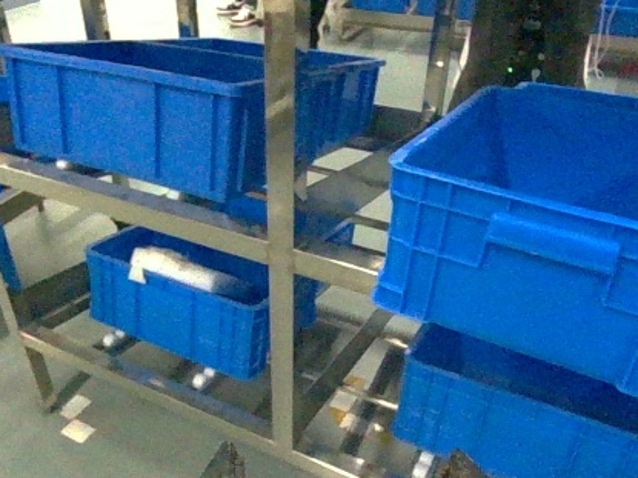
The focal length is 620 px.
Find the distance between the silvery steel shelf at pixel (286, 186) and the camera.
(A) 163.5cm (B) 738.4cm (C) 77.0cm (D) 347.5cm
C
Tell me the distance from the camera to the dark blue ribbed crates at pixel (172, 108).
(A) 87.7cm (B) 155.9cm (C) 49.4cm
A
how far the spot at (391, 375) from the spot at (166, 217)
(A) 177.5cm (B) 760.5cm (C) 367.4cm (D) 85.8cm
D
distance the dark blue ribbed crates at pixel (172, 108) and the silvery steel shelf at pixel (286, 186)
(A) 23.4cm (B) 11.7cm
A
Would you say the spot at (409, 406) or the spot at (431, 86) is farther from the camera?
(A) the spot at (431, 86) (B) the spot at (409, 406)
A
